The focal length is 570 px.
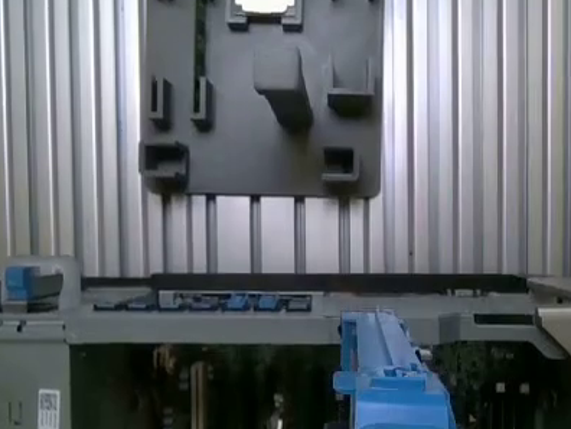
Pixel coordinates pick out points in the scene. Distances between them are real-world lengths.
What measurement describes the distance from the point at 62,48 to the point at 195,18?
12.4cm

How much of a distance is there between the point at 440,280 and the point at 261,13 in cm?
27.6

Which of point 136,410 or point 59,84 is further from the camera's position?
point 59,84

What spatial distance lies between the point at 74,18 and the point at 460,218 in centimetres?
38.8

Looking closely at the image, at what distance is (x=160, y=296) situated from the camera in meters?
0.475

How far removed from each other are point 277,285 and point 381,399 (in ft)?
1.211

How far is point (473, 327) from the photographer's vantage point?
342 mm

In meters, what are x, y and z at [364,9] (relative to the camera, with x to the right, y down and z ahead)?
(0.069, -0.177, 0.510)

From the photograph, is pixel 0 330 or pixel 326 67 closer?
pixel 0 330

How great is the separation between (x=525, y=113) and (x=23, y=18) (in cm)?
45.6

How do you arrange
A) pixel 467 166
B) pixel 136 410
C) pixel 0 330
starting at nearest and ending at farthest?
pixel 0 330 < pixel 136 410 < pixel 467 166

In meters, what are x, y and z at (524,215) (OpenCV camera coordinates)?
(0.214, 0.001, 0.497)

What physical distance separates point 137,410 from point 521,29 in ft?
1.534

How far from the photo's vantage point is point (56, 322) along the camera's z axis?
1.152 feet

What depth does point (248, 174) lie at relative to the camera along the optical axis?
51.2 cm

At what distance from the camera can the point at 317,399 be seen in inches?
18.87

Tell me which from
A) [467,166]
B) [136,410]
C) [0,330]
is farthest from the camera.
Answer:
[467,166]

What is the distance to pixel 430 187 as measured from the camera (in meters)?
0.506

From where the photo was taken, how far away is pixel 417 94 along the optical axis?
1.688 ft

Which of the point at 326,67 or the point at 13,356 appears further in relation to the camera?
the point at 326,67

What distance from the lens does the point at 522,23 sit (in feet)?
1.688

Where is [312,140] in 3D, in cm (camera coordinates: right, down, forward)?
(2.4, -6.4, 50.8)

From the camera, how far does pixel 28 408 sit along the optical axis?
35.0 centimetres
